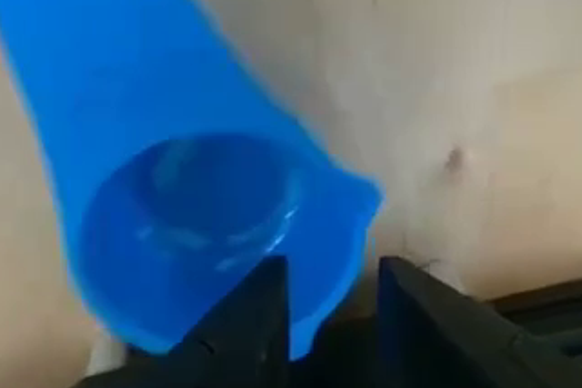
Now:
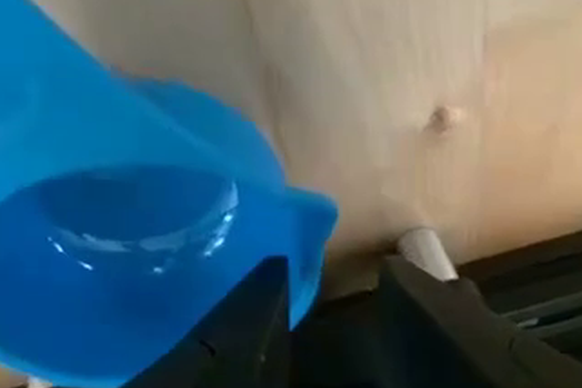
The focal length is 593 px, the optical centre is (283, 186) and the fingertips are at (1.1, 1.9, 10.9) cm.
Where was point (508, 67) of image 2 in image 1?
[512, 120]
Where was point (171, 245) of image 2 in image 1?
[239, 238]
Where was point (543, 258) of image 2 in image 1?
[543, 300]
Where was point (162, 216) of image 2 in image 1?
[235, 209]
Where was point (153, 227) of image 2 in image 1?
[227, 219]
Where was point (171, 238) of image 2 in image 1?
[240, 232]
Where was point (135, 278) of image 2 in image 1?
[204, 269]
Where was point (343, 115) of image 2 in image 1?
[381, 147]
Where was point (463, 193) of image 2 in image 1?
[474, 231]
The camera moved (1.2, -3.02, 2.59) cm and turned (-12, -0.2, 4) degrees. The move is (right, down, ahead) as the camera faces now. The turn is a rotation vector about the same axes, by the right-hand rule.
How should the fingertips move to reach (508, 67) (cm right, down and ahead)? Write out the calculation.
Same point in image 1: (512, 120)
Lens distortion: small
Without the rotation = (512, 120) rotated by (12, 0.2, -4) degrees = (516, -28)
Disparity in y = -28 − 67 = -95 px
Pixels from centre = -28 − 186 = -214 px
Depth = (focal length × move down − pixels from centre × move ahead) ÷ disparity = (593 × (-3.02) − (-214) × 2.59) ÷ (-95) = (-1790.86 − (-554.26)) ÷ (-95) = -1236.6 ÷ (-95) = 13.0 cm
Right of the camera = (x − centre x) × depth ÷ focal length = (508 − 283) × 13.0 ÷ 593 = 4.9 cm
Down from the camera = (y − centre y) × depth ÷ focal length = (67 − 186) × 13.0 ÷ 593 = -2.6 cm
From the fingertips = (right, down, depth) − fingertips = (4.9, -2.6, 13.0) − (1.1, 1.9, 10.9) = (3.8, -4.5, 2.1) cm
Between the fingers? no
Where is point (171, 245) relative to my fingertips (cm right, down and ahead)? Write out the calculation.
Same point in image 1: (239, 238)
Lens distortion: small
Without the rotation = (239, 238) rotated by (12, 0.2, -4) degrees = (240, 116)
Disparity in y = 116 − 245 = -129 px
Pixels from centre = 116 − 186 = -70 px
Depth = (focal length × move down − pixels from centre × move ahead) ÷ disparity = (593 × (-3.02) − (-70) × 2.59) ÷ (-129) = (-1790.86 − (-181.3)) ÷ (-129) = -1609.56 ÷ (-129) = 12.5 cm
Right of the camera = (x − centre x) × depth ÷ focal length = (171 − 283) × 12.5 ÷ 593 = -2.4 cm
Down from the camera = (y − centre y) × depth ÷ focal length = (245 − 186) × 12.5 ÷ 593 = 1.2 cm
From the fingertips = (right, down, depth) − fingertips = (-2.4, 1.2, 12.5) − (1.1, 1.9, 10.9) = (-3.5, -0.7, 1.6) cm
Between the fingers? no
